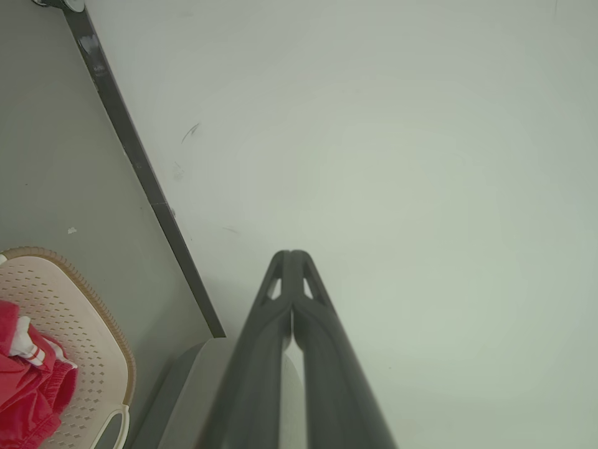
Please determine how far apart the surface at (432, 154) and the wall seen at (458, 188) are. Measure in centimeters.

10.0cm

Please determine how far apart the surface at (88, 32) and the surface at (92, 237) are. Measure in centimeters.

39.1cm

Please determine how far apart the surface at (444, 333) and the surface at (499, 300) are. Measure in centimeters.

17.9cm

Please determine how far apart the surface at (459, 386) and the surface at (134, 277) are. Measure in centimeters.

105.4cm

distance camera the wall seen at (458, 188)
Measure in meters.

0.649m

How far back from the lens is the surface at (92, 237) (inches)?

22.5in

